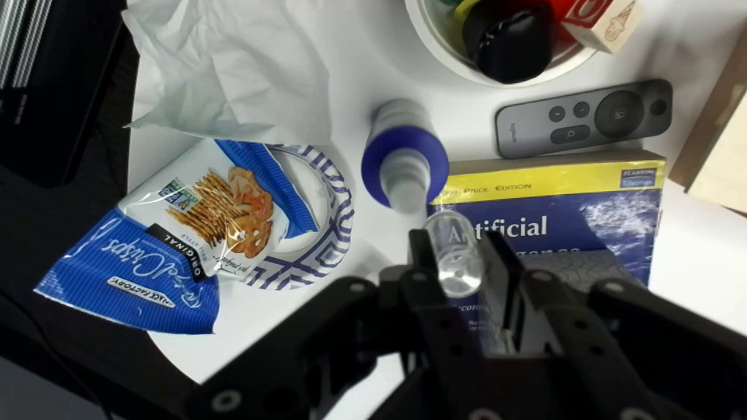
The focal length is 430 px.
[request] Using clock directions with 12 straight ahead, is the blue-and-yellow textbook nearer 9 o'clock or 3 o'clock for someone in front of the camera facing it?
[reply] 9 o'clock
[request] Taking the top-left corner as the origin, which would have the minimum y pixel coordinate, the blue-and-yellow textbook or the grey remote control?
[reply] the grey remote control
